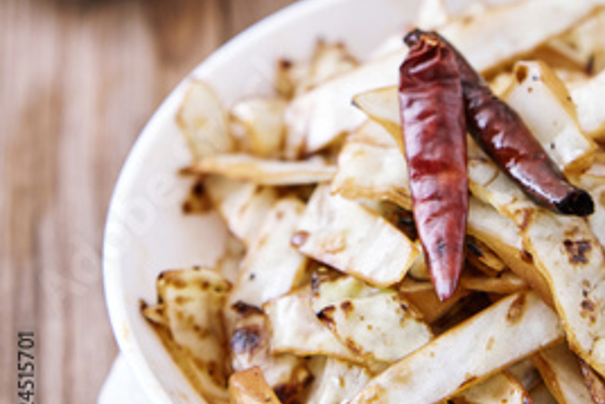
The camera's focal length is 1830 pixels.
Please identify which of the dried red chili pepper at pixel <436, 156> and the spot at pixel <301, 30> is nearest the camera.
The dried red chili pepper at pixel <436, 156>.
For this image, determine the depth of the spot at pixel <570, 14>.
40.8 cm.
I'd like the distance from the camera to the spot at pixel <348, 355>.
35.5 cm.
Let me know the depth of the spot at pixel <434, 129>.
36.1 cm.
